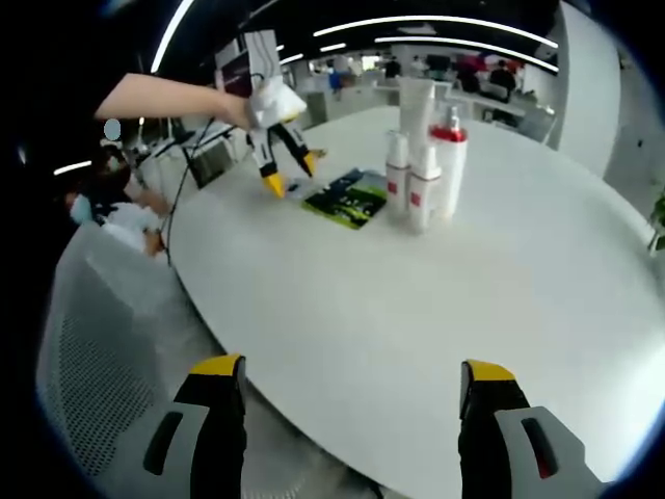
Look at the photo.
Q: Tell me how far into the scene the surface at (375, 231) sits, measured from the camera. I need it in cm. Answer in a sentence.
A: The depth of the surface at (375, 231) is 28.2cm.
Q: Tell me how far into the scene the surface at (233, 298) sits, measured from the camera. I need it in cm. Answer in a sentence.
A: The depth of the surface at (233, 298) is 23.6cm.
Q: Tell me how far into the scene the surface at (507, 377) sits, measured from the camera. I need it in cm. Answer in a sentence.
A: The depth of the surface at (507, 377) is 6.8cm.
Q: Tell me how far into the scene the surface at (312, 225) sits, measured from the camera. I need it in cm. Answer in a sentence.
A: The depth of the surface at (312, 225) is 30.7cm.
Q: Tell me how far into the scene the surface at (486, 318) sits, measured from the camera. I need it in cm. Answer in a sentence.
A: The depth of the surface at (486, 318) is 18.1cm.
Q: Tell me how far into the scene the surface at (482, 133) sits, measured from the camera. I need it in cm. Answer in a sentence.
A: The depth of the surface at (482, 133) is 58.2cm.
Q: From the camera, how far is the surface at (175, 322) in cm? Answer in a sentence.
A: The distance between the lens and the surface at (175, 322) is 23.7cm.
Q: how far is the surface at (233, 298) from the surface at (375, 231) in real life
I need it in cm. Answer in a sentence.
A: The vector from the surface at (375, 231) to the surface at (233, 298) has a length of 19.8cm.
